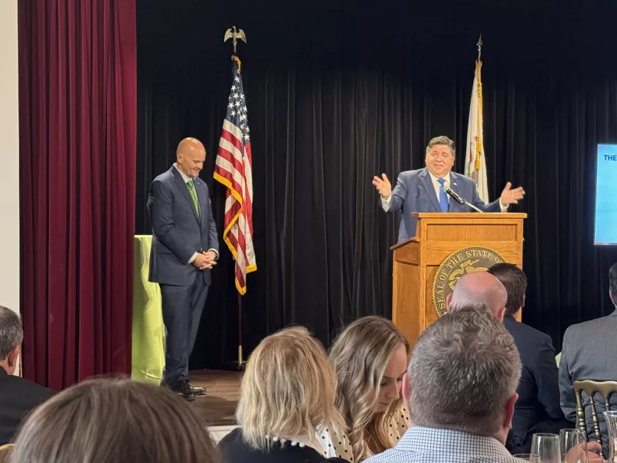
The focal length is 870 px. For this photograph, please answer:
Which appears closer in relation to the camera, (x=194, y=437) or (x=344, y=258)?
(x=194, y=437)

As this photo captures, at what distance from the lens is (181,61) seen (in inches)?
284

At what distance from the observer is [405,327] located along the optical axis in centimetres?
553

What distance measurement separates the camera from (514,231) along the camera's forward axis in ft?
16.7

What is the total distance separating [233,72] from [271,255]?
5.27 feet

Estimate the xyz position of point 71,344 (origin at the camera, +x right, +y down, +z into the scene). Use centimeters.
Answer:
(-147, 71, 546)

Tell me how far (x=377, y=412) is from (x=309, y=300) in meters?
5.23

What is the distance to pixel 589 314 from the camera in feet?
27.0

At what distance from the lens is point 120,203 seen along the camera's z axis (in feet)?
18.3

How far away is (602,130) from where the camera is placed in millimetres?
8074

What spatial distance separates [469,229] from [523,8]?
3540 millimetres

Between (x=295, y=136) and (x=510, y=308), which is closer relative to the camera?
(x=510, y=308)

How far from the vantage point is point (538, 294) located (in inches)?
318

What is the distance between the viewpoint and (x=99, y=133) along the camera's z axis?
553 centimetres

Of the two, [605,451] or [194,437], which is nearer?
[194,437]

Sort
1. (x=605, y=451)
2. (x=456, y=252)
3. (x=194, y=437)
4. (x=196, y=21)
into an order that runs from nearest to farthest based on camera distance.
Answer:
(x=194, y=437) → (x=605, y=451) → (x=456, y=252) → (x=196, y=21)

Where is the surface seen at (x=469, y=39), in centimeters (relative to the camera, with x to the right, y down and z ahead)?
(145, -173, 779)

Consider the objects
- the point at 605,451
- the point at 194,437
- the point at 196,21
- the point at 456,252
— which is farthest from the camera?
the point at 196,21

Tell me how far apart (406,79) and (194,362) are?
3089 millimetres

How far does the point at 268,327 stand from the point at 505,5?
354 centimetres

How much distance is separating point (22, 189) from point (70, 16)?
1.10m

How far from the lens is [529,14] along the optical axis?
307 inches

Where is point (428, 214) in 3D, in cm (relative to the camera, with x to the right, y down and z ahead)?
(68, -10, 490)
